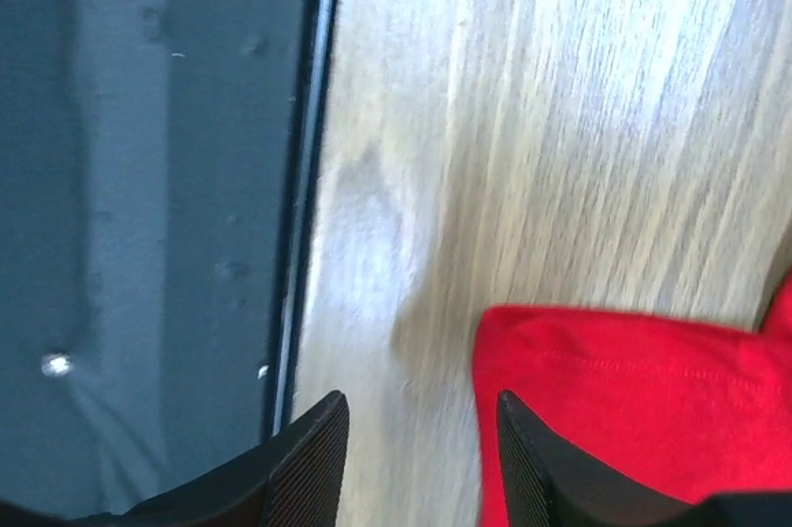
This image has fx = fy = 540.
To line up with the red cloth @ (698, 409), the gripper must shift right.
